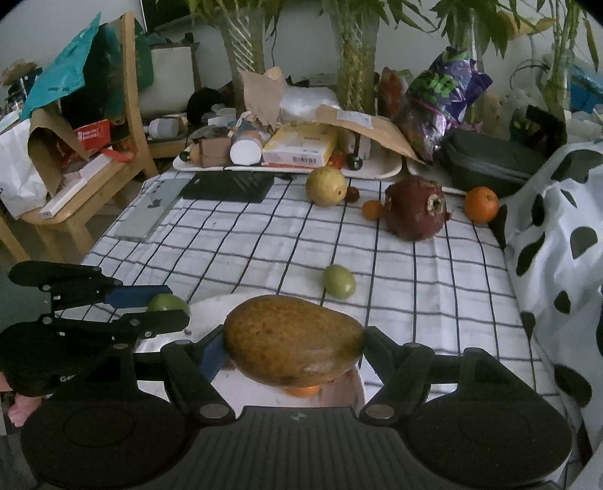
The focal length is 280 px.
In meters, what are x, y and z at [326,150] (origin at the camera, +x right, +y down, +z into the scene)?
(0.044, -0.178, 0.423)

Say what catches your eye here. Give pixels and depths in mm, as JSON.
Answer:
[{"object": "dark red pomegranate", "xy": [415, 211], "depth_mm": 280}, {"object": "tiny orange fruit", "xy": [373, 209], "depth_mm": 340}, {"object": "bigger orange", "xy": [481, 204], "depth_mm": 307}, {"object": "yellow pear-like fruit", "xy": [326, 185], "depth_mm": 341}, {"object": "large brownish mango", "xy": [294, 339], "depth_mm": 111}, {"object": "table", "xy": [415, 264], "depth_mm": 293}]

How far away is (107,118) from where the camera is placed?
657 mm

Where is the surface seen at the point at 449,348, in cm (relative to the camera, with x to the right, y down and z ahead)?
(13.6, 7.8, 22.1)

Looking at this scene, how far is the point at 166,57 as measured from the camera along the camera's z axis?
2.316 ft

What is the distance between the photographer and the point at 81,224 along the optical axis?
1.919 ft

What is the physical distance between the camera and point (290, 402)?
7.97 inches

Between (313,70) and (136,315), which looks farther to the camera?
(313,70)

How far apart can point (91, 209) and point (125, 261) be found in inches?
17.96

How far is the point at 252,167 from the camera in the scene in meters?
0.436

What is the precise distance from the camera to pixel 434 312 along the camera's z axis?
0.248 metres

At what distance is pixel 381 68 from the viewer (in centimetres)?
73.7

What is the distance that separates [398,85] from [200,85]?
28.59 inches

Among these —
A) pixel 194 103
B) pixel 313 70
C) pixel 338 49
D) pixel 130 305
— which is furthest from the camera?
pixel 313 70

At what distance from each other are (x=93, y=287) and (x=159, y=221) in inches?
9.29

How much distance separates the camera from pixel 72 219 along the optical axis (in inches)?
21.70

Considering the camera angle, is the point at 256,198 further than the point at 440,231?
Yes

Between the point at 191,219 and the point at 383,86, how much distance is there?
2.195 feet
